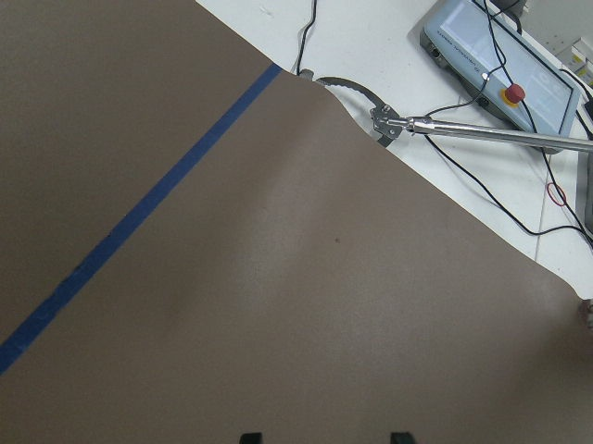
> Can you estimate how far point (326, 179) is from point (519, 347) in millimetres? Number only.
212
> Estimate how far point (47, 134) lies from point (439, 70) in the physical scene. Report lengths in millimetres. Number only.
601
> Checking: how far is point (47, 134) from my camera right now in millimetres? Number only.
265
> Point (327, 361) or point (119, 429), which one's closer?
point (119, 429)
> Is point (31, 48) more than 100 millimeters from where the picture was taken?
Yes
